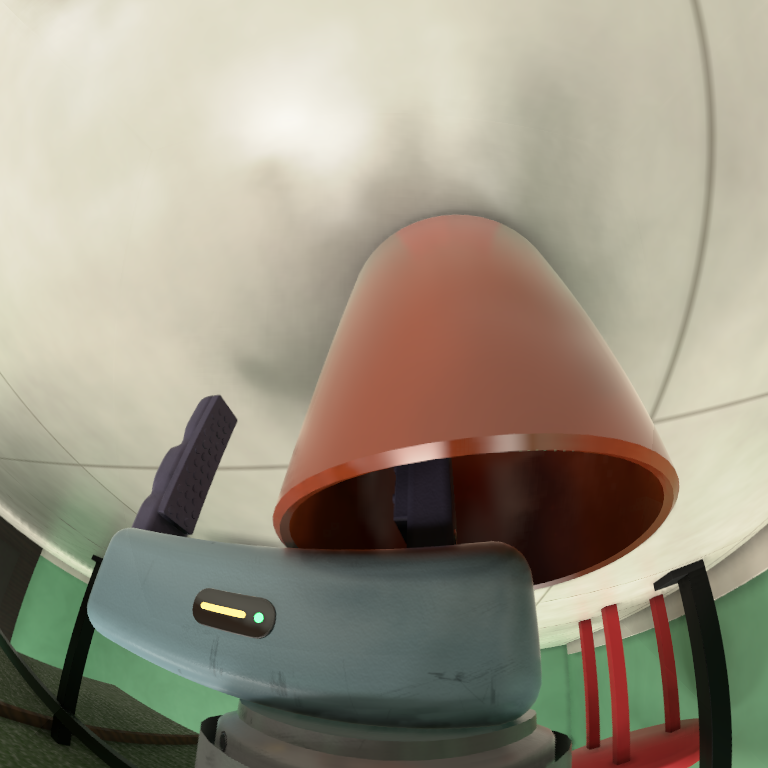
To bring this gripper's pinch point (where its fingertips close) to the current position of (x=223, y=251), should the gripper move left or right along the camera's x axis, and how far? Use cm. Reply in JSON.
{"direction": "left", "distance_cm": 6.7}

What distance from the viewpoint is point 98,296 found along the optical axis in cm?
12.7

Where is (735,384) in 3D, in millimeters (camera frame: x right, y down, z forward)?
(219, 0, 135)

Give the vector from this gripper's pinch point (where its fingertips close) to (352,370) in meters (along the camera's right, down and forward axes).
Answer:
(-0.011, -0.002, -0.064)

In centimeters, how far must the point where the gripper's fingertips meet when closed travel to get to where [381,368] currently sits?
7.0

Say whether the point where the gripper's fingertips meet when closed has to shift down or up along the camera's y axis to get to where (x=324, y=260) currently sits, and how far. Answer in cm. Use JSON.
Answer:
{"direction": "up", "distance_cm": 4.4}

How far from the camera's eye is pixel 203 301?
0.13m

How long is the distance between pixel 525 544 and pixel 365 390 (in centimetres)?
7.6

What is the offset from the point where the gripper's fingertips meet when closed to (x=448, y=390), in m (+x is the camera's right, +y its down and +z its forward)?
(0.001, 0.001, -0.078)

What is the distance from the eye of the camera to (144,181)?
9.2 cm

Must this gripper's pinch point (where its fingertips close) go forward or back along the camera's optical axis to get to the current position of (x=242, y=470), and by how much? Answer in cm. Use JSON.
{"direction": "forward", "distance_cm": 9.8}

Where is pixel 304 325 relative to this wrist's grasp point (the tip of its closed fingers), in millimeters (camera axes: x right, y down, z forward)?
(-38, -24, 17)

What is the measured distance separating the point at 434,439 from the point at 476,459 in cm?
8.9

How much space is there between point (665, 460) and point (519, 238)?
7.6cm

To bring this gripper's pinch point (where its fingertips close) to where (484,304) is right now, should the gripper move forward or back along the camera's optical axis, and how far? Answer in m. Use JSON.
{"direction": "back", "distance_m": 0.066}

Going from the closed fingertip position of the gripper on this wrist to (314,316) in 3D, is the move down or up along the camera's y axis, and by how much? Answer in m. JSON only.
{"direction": "up", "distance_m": 0.027}

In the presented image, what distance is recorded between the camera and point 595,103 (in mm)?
68

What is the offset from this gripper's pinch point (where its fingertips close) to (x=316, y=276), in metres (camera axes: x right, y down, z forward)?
(-0.031, -0.039, 0.002)

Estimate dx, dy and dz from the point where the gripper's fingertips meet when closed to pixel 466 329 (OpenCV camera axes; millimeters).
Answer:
(6, -8, -70)

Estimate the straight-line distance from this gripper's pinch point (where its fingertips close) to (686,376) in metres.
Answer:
0.16
